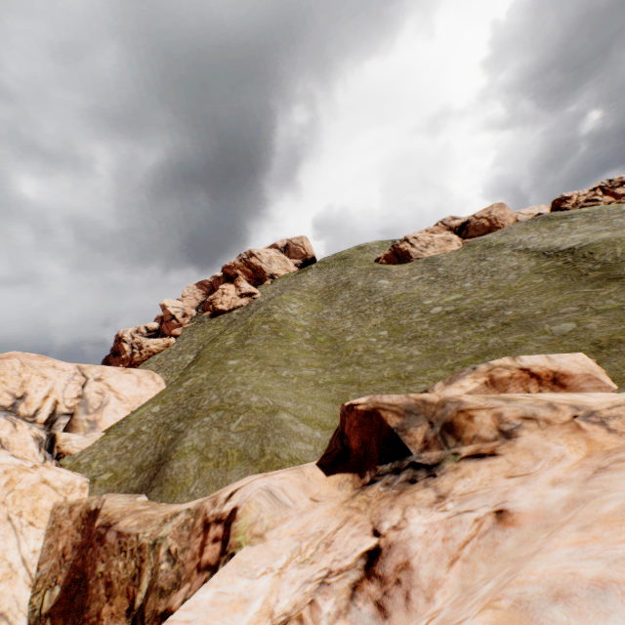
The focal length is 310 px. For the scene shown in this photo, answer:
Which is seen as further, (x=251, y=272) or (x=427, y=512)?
(x=251, y=272)

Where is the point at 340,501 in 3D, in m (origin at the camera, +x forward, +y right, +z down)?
(10.15, 0.90, 6.14)

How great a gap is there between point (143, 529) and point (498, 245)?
47358 millimetres

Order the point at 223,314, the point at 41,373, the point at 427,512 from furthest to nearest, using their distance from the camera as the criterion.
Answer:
1. the point at 223,314
2. the point at 41,373
3. the point at 427,512

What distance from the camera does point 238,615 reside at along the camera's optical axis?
19.2 ft

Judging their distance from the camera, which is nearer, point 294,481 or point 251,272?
point 294,481

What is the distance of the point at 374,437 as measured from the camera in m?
11.7

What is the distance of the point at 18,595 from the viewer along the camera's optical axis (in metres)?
11.5

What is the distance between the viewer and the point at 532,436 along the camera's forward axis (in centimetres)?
786

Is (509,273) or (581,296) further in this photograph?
(509,273)

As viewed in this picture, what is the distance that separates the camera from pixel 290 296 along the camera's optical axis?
52969 mm

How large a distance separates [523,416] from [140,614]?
12372 millimetres

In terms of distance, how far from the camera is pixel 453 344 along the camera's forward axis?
2292 cm

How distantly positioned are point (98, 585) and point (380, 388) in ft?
51.9

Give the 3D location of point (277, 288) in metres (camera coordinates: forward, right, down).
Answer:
(70.38, -7.81, -5.39)

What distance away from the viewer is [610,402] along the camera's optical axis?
7.59 meters

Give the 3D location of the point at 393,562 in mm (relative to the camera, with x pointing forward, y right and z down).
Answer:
(6039, 1557, 4822)

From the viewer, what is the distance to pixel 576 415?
25.4 ft

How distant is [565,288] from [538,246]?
1428 cm

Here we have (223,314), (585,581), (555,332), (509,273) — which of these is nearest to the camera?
(585,581)

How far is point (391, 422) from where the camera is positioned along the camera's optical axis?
1123cm

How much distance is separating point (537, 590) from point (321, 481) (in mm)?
10242

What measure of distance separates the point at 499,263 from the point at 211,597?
38.9 meters
